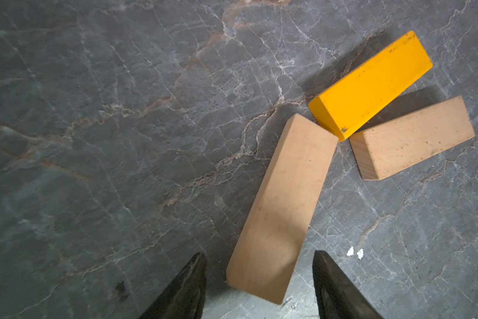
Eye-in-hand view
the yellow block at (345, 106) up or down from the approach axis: up
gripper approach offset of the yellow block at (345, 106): 5.1 cm
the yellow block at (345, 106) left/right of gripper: right
